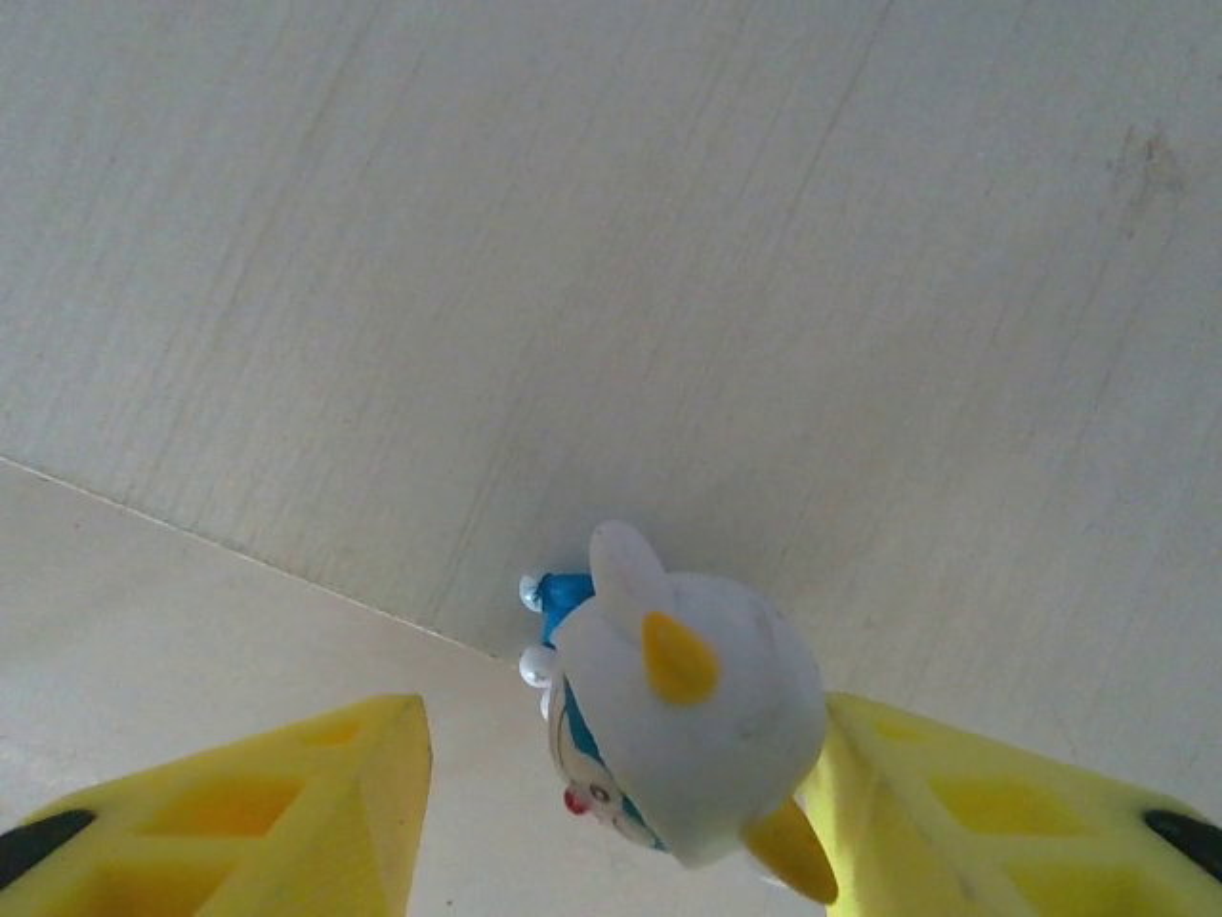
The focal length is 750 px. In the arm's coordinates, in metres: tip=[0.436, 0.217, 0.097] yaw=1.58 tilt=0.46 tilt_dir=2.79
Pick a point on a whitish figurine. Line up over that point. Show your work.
Whitish figurine: at (684, 707)
Spot straight below the gripper: (618, 726)
Error right in the image ≈ 0.004 m
Error up in the image ≈ 0.009 m
Image right, in the arm's axes = (cos(yaw), sin(yaw)) = (cos(1.58), sin(1.58)) = (-0.009, 1.000)
Image up, in the arm's axes = (-sin(yaw), cos(yaw)) = (-1.000, -0.009)
Move = error right · image right + error up · image up = 0.004 · (-0.009, 1.000) + 0.009 · (-1.000, -0.009) = (-0.009, 0.004) m
Goal = tip + move = (0.436, 0.217) + (-0.009, 0.004) = (0.427, 0.221) m
Length of the move = √((-0.009)² + 0.004²) = 0.010 m
Lined up to begin with (within 0.02 m)? 0.010 < 0.02, so yes
